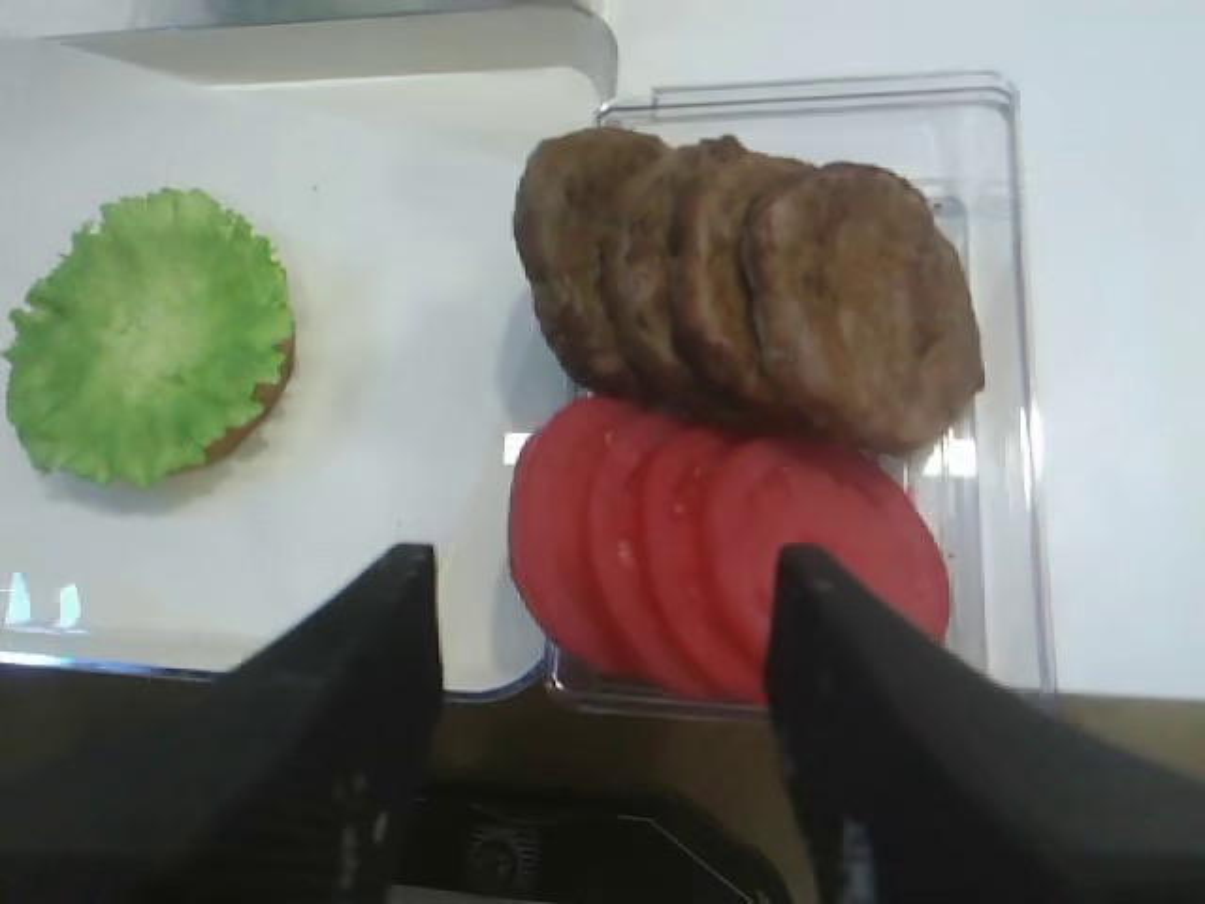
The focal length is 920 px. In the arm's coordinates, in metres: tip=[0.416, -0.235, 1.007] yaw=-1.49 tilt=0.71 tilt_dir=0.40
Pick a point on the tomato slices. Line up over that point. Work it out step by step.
Tomato slices: at (725, 567)
Where the gripper would land: (731, 657)
Error right in the image: about 0.000 m
Error up in the image: about 0.024 m
Image right, in the arm's axes = (cos(yaw), sin(yaw)) = (cos(-1.49), sin(-1.49)) = (0.081, -0.997)
Image up, in the arm's axes = (-sin(yaw), cos(yaw)) = (0.997, 0.081)
Move = error right * image right + error up * image up = 0.000 * (0.081, -0.997) + 0.024 * (0.997, 0.081) = (0.024, 0.002) m
Target = tip + move = (0.416, -0.235) + (0.024, 0.002) = (0.440, -0.233) m
Distance to move = sqrt(0.024^2 + 0.002^2) = 0.024 m
Lined up before the move (within 0.02 m)? 0.024 >= 0.02, so no
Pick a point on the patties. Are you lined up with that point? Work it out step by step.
Patties: at (761, 289)
Where the gripper would land: (731, 657)
Error right in the image: about 0.014 m
Error up in the image: about 0.100 m
Image right, in the arm's axes = (cos(yaw), sin(yaw)) = (cos(-1.49), sin(-1.49)) = (0.081, -0.997)
Image up, in the arm's axes = (-sin(yaw), cos(yaw)) = (0.997, 0.081)
Move = error right * image right + error up * image up = 0.014 * (0.081, -0.997) + 0.100 * (0.997, 0.081) = (0.101, -0.006) m
Target = tip + move = (0.416, -0.235) + (0.101, -0.006) = (0.517, -0.241) m
Distance to move = sqrt(0.101^2 + (-0.006)^2) = 0.101 m
Lined up (within 0.02 m)? 0.101 >= 0.02, so no
